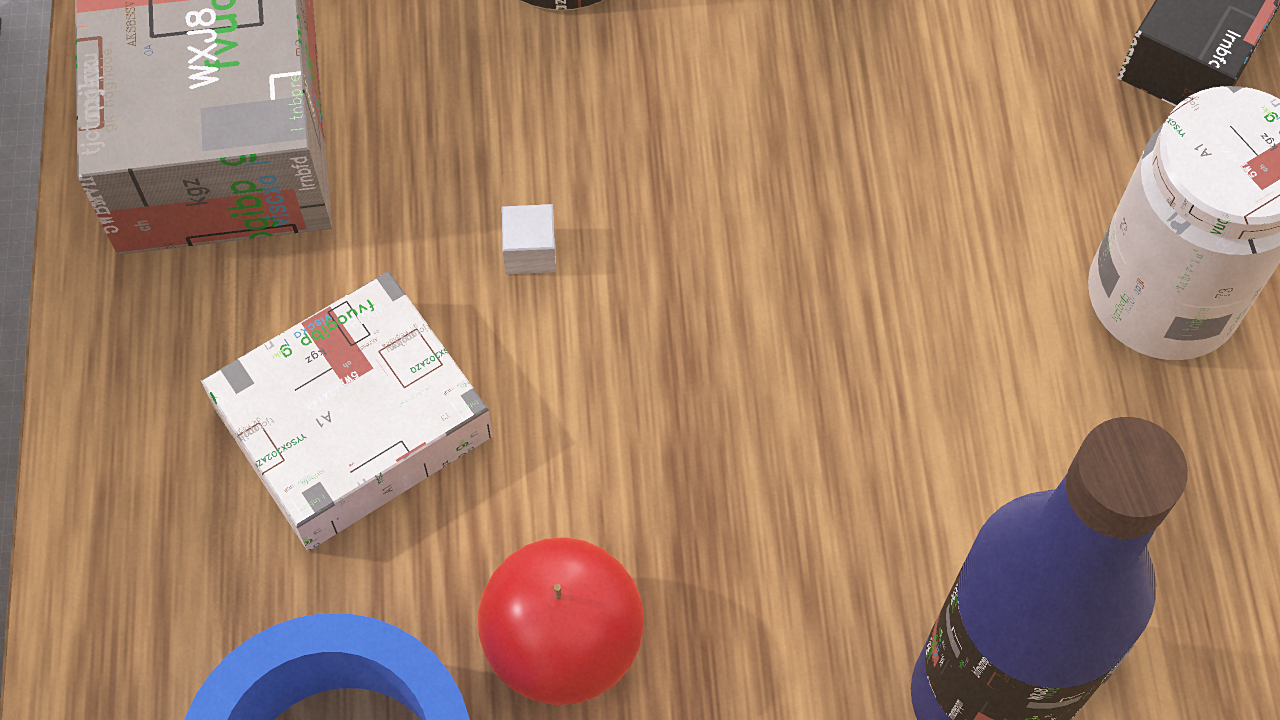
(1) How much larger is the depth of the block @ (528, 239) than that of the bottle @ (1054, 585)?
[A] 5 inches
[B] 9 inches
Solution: [B]
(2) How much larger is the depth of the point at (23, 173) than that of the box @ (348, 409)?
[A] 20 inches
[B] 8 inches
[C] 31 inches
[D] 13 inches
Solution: [C]
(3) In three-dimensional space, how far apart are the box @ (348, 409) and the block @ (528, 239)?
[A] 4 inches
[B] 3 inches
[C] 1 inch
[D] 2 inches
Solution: [A]
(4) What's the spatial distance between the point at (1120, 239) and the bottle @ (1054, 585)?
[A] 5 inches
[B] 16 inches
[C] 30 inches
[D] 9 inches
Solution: [D]
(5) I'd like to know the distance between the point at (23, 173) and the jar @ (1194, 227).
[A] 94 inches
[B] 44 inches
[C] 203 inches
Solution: [B]
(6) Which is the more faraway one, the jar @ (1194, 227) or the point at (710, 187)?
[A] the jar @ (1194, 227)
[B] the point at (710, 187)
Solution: [B]
